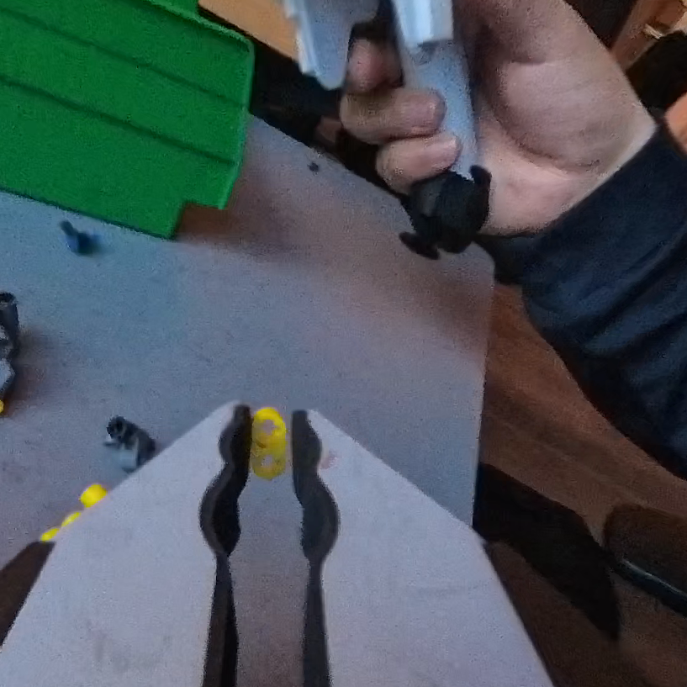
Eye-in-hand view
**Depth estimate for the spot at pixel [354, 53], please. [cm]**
28.2

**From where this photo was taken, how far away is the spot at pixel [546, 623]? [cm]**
8.0

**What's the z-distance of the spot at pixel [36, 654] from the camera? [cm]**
6.9

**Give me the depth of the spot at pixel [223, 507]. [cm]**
10.2

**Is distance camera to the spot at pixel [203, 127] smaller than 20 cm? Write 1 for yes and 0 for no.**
0

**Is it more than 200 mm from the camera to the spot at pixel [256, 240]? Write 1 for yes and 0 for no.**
1

